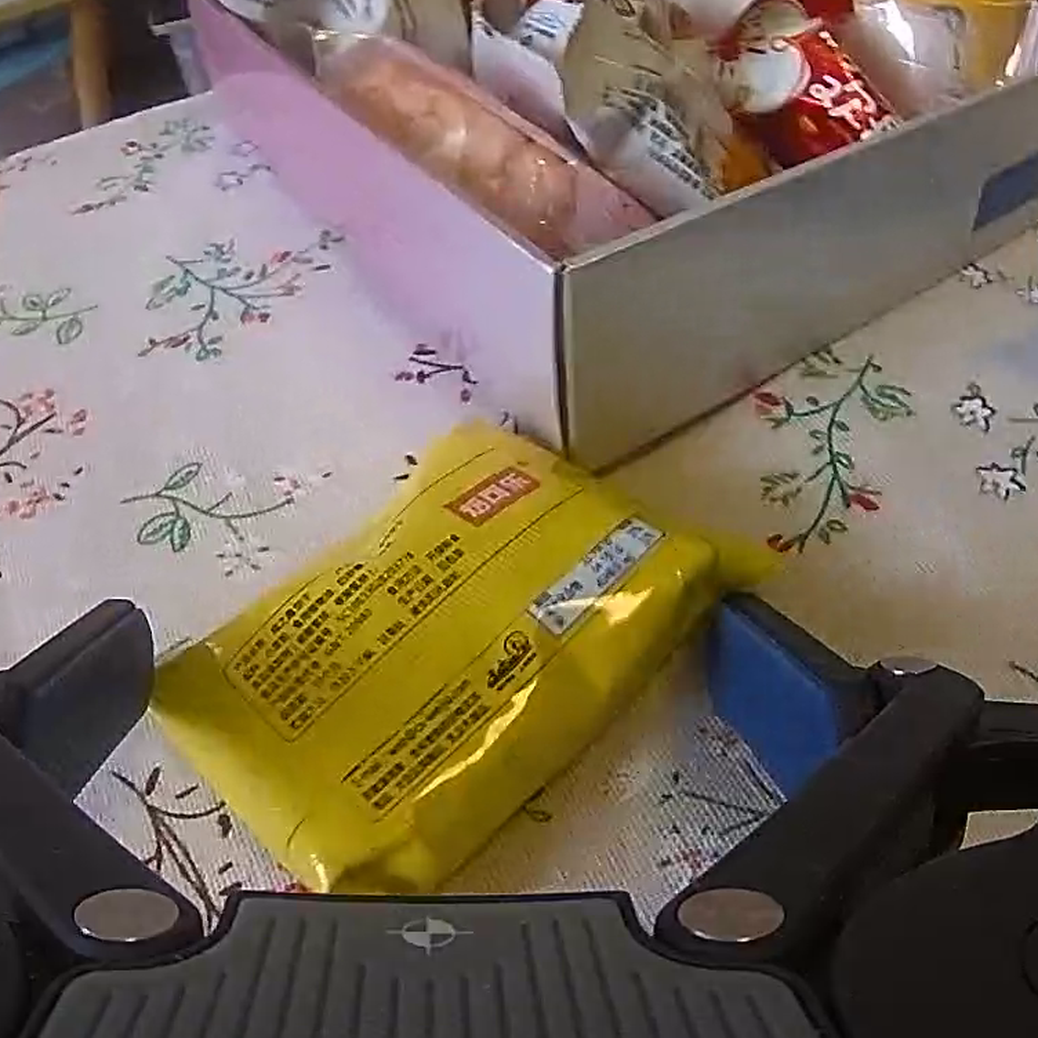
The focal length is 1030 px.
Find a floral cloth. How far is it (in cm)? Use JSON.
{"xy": [72, 376], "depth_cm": 23.2}
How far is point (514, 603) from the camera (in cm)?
13.9
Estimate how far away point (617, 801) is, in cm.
14.0
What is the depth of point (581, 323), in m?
0.160
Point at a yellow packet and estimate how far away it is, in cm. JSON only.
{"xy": [402, 693], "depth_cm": 13.2}
